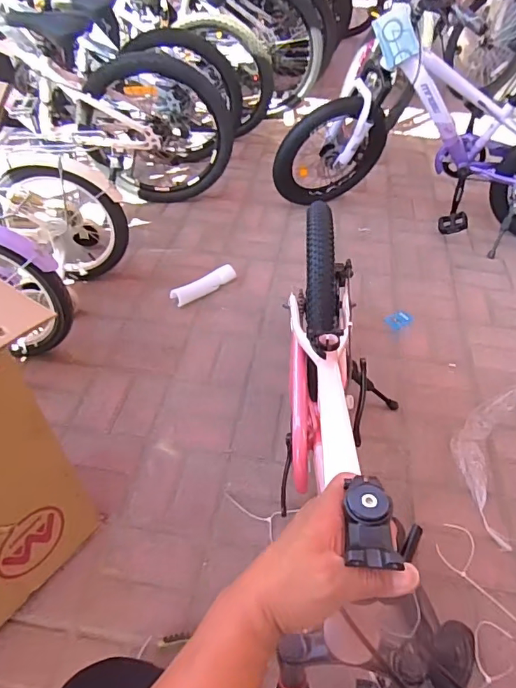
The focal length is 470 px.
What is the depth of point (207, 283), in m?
1.451
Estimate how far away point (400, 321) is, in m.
1.474
